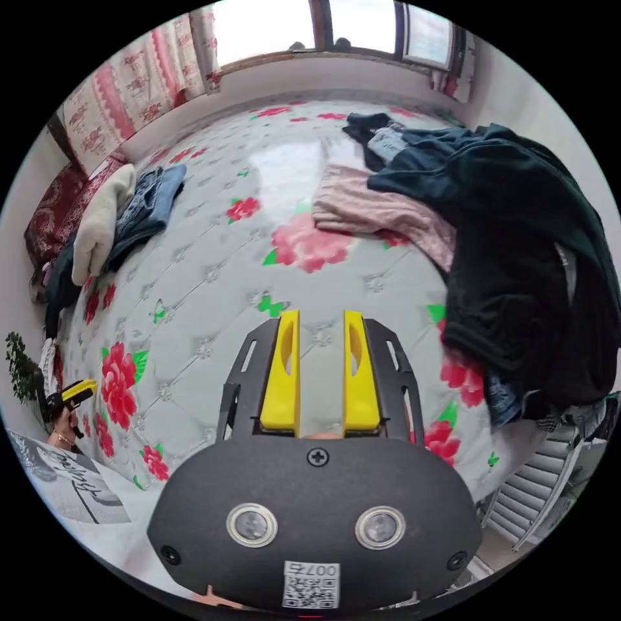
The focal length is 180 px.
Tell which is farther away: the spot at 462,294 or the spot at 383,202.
the spot at 383,202
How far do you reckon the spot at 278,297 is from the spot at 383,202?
around 33.7 cm
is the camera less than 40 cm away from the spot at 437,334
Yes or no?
yes
